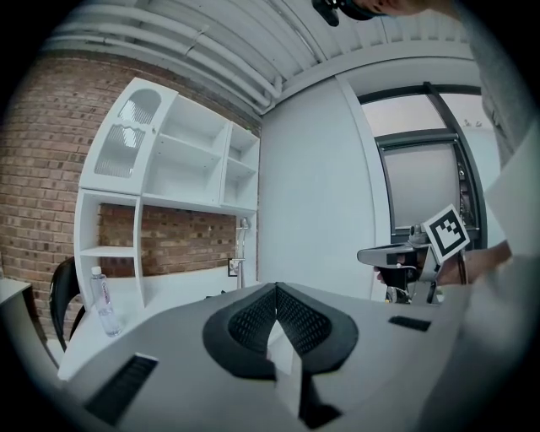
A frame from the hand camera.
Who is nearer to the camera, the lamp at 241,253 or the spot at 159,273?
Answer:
The spot at 159,273
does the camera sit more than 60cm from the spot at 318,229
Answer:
Yes
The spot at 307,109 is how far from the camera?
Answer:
106.7cm
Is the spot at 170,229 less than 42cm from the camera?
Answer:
No
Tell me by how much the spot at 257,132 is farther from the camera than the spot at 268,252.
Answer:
21.1cm
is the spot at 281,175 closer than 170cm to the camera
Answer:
Yes
